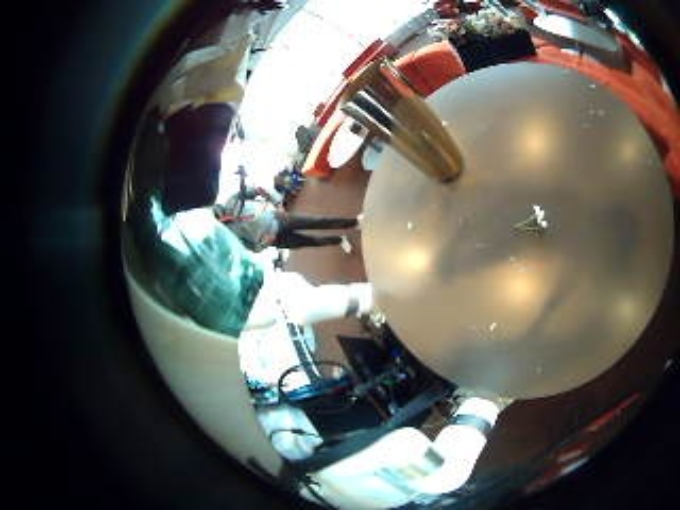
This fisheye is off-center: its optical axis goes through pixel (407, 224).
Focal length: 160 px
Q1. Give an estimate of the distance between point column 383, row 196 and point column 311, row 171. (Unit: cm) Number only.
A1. 279.4

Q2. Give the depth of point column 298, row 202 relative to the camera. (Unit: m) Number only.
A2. 3.904

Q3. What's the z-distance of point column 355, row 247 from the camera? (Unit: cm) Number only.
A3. 186.9

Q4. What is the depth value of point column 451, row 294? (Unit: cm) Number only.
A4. 31.4

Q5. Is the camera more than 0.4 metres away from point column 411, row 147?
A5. No

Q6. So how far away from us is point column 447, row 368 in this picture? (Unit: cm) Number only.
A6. 27.2

